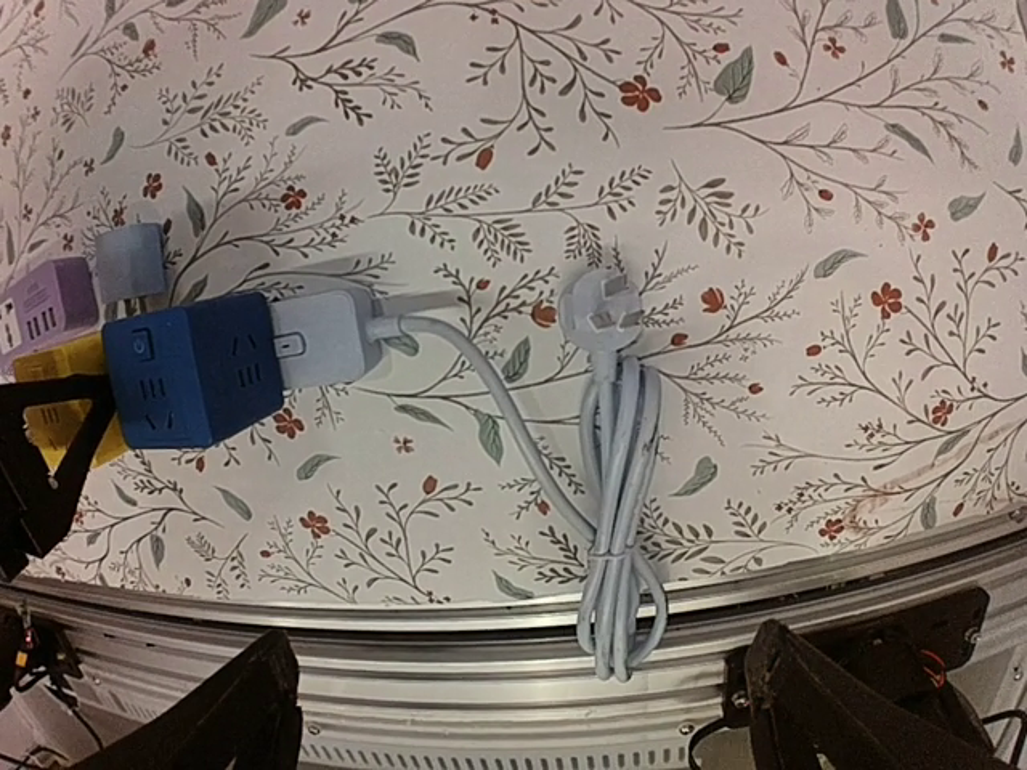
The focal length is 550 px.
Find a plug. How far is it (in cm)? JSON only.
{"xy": [323, 345], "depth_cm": 24.5}
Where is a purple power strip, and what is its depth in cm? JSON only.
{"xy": [52, 303], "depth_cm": 25.9}
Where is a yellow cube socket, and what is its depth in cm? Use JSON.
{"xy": [55, 424], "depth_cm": 19.7}
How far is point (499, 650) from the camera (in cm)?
31.3
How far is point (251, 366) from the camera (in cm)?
22.5
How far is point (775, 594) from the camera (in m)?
0.282
